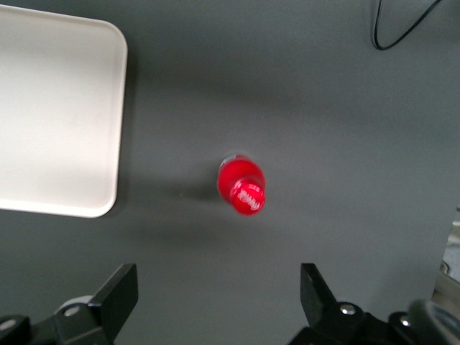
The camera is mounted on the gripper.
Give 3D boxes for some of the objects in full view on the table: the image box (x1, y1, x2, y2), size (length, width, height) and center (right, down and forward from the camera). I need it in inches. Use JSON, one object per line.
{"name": "red bottle", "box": [217, 155, 265, 216], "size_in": [1.7, 1.6, 7.1], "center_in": [0.3, 0.1, 12.1]}

